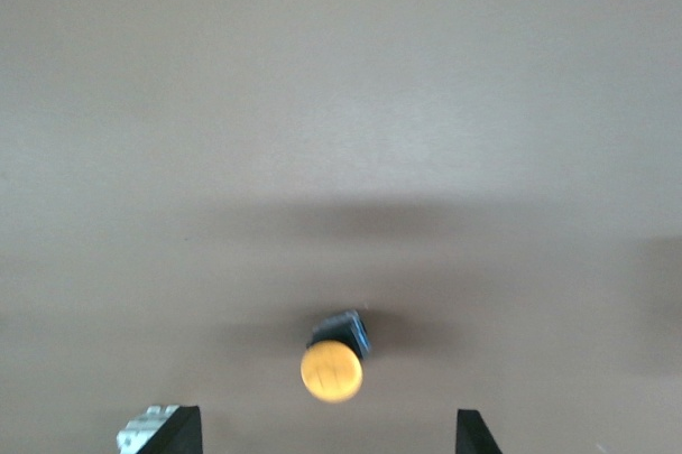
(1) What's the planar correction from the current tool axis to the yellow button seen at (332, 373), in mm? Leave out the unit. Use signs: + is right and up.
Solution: (-7, -23)
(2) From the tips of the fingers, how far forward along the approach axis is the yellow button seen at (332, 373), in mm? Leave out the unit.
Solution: 108
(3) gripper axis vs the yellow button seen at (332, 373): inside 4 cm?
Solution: Yes.
